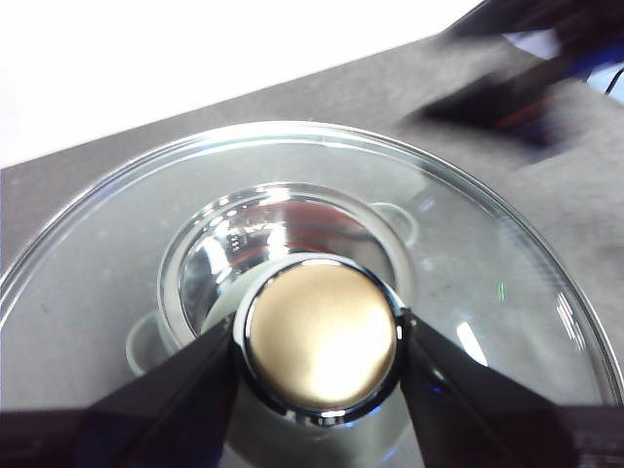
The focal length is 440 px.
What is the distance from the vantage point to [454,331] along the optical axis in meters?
0.543

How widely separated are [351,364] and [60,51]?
69.4 centimetres

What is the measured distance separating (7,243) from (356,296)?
25.55 inches

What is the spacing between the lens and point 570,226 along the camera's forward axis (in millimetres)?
666

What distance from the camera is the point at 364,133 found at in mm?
241

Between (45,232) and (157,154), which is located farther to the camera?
(157,154)

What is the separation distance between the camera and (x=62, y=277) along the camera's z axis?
56.6 cm

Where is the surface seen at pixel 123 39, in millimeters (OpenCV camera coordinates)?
(-288, -288, 656)

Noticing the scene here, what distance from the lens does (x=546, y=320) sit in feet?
1.850

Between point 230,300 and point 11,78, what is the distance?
65.7 cm

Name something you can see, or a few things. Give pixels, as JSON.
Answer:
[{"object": "glass lid", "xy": [487, 293]}, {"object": "pot", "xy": [283, 225]}]

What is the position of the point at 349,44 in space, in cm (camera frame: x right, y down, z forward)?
(6.3, -39.8, 92.8)

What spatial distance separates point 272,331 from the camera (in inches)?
4.14

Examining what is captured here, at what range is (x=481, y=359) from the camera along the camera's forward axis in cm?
52.4

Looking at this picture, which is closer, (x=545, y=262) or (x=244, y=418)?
(x=244, y=418)

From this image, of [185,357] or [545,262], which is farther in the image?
[545,262]

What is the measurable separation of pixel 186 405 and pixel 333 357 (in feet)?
0.112

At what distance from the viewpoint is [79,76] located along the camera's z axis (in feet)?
2.151
